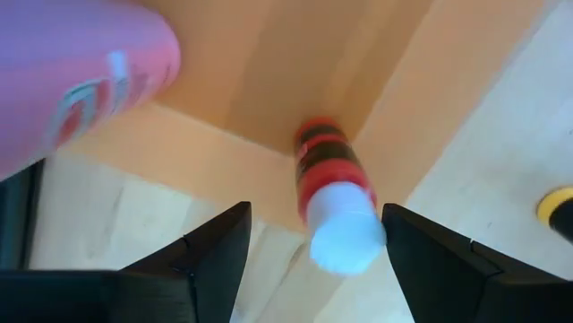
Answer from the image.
Input: What's the lateral misalignment of the pink bottle relative to the jaws? Answer in a sentence.
Output: Compared with the fingertips, the pink bottle sits off to the side by 7.4 cm to the left.
Input: vertical gripper-frame offset to the pink bottle? Answer in a sentence.
Output: In the gripper frame, the vertical correction needed to align with the pink bottle is 5.8 cm up.
Input: What's the range from the camera to the pink bottle? Answer in a sentence.
Output: The distance from the camera to the pink bottle comes out to 9.3 cm.
